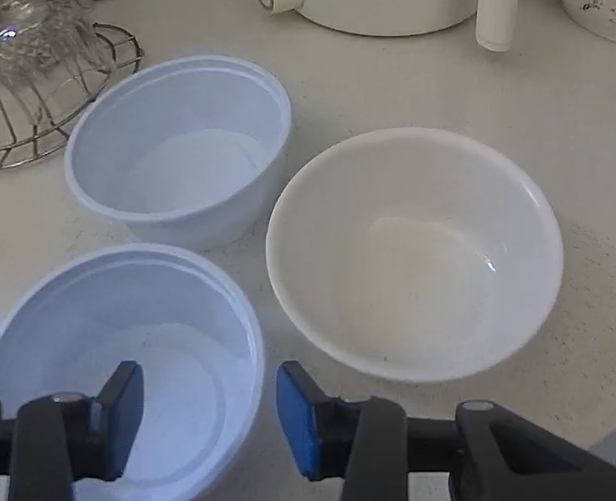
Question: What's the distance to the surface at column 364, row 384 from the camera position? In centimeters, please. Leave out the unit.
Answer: 23

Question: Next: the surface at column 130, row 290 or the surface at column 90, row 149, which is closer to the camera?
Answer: surface at column 130, row 290

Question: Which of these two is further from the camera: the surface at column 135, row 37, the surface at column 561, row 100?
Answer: surface at column 135, row 37

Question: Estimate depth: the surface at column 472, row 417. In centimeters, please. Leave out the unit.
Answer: 9

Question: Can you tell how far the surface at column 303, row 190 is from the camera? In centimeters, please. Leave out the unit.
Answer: 24

